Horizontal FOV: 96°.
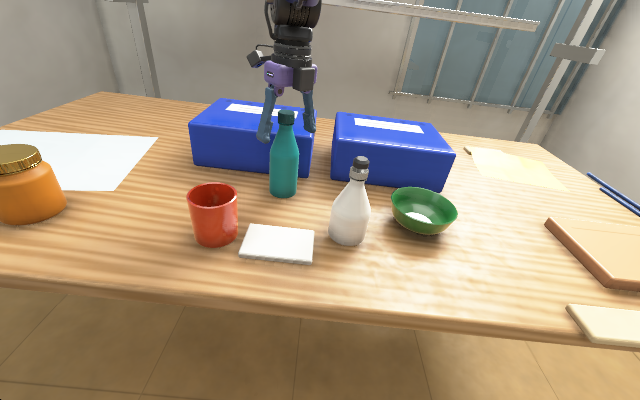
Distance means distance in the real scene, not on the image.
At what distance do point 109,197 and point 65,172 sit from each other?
0.500 ft

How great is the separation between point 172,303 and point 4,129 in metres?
0.763

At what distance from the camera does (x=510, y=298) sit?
460 millimetres

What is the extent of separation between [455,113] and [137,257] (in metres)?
2.134

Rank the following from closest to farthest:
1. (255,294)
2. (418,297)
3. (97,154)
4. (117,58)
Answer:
1. (255,294)
2. (418,297)
3. (97,154)
4. (117,58)

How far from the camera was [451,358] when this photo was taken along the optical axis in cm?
117.7

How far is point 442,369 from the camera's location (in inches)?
44.72

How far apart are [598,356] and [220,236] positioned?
1.706 meters

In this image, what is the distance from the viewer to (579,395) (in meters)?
1.111

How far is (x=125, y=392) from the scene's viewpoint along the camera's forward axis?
956 millimetres

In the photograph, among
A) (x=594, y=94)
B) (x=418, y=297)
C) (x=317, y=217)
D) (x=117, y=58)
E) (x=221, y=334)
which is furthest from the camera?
(x=117, y=58)

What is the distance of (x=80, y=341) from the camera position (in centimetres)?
107.3

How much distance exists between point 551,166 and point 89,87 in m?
2.408

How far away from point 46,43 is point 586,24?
2.702m

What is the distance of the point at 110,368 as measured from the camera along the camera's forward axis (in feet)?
3.313

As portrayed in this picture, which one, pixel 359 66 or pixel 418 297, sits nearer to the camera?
pixel 418 297

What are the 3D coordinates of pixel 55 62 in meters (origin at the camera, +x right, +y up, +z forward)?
(-1.409, 0.732, 1.537)

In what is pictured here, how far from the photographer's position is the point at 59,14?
152.9 cm

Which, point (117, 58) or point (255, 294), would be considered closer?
point (255, 294)

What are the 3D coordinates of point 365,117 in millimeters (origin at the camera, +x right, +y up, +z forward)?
(127, 231, 807)

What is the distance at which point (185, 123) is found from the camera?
0.914 metres

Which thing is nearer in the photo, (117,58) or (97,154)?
(97,154)

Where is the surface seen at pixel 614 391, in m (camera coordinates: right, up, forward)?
(1.162, -0.756, 1.139)
